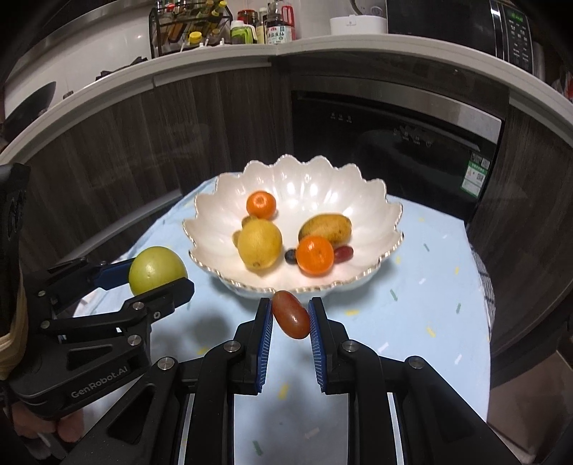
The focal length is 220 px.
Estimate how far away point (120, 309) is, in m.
0.093
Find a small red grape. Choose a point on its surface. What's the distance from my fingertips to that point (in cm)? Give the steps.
Where the fingertips would meet: at (291, 306), depth ~ 12.9 cm
Small red grape: at (291, 319), depth ~ 11.0 cm
Forward = object depth - fingertip depth = 11.0 - 12.9 = -1.9 cm
Right of the fingertips ~ 0.0 cm
Down from the fingertips ~ 0.1 cm
Distance = sqrt(forward**2 + right**2 + down**2) = sqrt((-1.9)**2 + 0.0**2 + 0.1**2) = 1.9 cm
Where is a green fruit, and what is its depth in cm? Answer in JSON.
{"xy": [157, 269], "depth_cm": 12.8}
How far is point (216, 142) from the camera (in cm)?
57.2
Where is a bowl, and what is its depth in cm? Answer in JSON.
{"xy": [387, 214], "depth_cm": 27.5}
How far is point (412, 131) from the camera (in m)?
0.374
